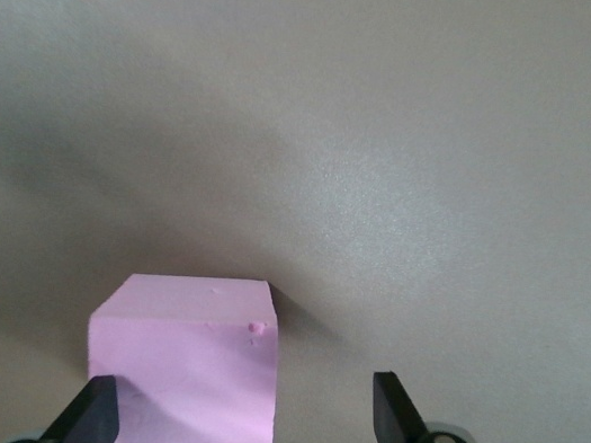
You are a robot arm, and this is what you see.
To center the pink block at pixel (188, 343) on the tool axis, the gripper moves 18 mm to the left and 21 mm up.
